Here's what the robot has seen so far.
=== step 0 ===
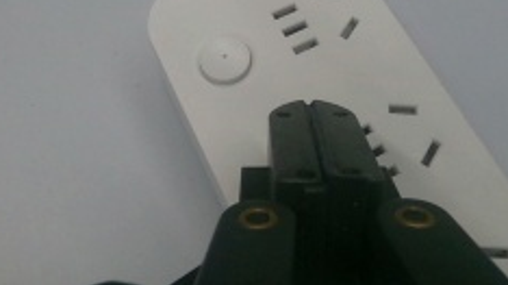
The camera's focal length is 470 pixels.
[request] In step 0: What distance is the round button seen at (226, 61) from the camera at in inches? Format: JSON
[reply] {"estimate_in": 5.1}
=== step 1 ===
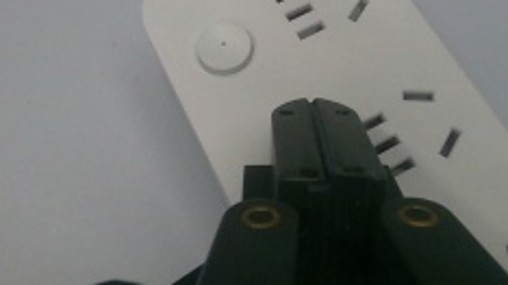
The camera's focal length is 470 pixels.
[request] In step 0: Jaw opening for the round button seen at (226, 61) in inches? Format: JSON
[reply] {"estimate_in": 0.6}
